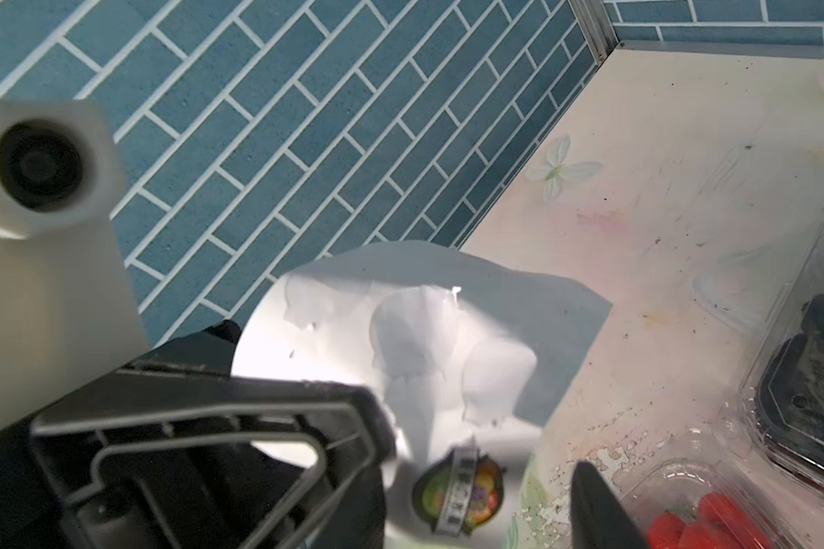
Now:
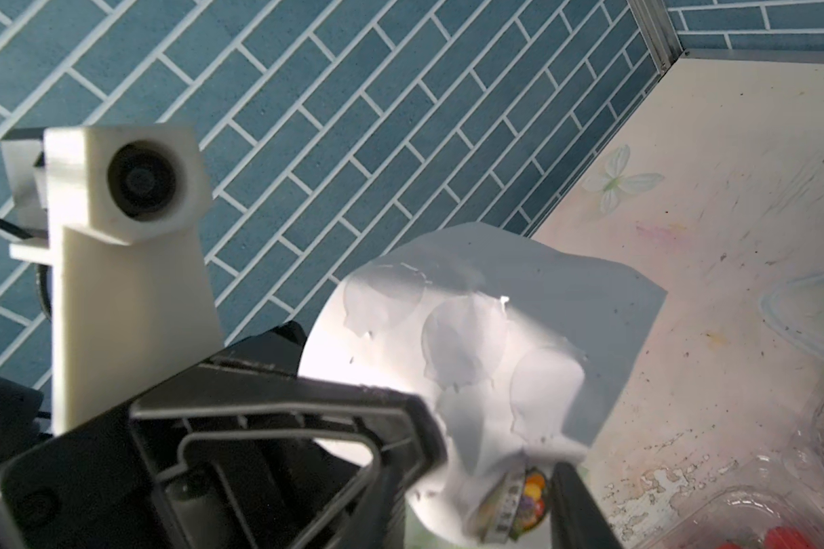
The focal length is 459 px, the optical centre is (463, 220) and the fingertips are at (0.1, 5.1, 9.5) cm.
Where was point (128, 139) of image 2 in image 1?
[20, 118]
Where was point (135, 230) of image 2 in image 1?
[32, 222]
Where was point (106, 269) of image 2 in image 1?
out of view
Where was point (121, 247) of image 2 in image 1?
[15, 241]
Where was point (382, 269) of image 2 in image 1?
[325, 265]
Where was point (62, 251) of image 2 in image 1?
out of view
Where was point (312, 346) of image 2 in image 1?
[246, 340]
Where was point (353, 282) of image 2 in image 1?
[295, 277]
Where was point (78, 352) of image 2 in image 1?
out of view
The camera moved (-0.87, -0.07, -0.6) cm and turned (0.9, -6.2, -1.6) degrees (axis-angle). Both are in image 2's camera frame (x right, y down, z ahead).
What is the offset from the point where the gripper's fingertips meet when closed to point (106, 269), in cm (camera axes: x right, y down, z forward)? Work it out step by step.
In image 1: out of view, so can't triangulate
Depth ≈ 12.4 cm
Right of the camera = (x - centre x) · depth / focal length = (106 - 463) · 12.4 / 459 = -9.6 cm
Down from the camera = (y - centre y) · depth / focal length = (269 - 220) · 12.4 / 459 = 1.3 cm
Offset = (right, down, depth) - fingertips = (-9.6, 1.3, 12.4) - (0.1, 5.1, 9.5) = (-9.7, -3.8, 2.9) cm
Between the fingers? no
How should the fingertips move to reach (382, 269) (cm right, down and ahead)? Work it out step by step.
In image 1: (325, 265)
Lens distortion: small
Corrected for the turn = (325, 265) rotated by (-0.9, 6.2, 1.6) degrees = (376, 268)
Disparity in x = 376 - 382 = -6 px, too small to triangulate
Depth ≈ 11.1 cm
Right of the camera = (x - centre x) · depth / focal length = (382 - 463) · 11.1 / 459 = -2.0 cm
Down from the camera = (y - centre y) · depth / focal length = (269 - 220) · 11.1 / 459 = 1.2 cm
Offset = (right, down, depth) - fingertips = (-2.0, 1.2, 11.1) - (0.1, 5.1, 9.5) = (-2.1, -3.9, 1.6) cm
Between the fingers? no
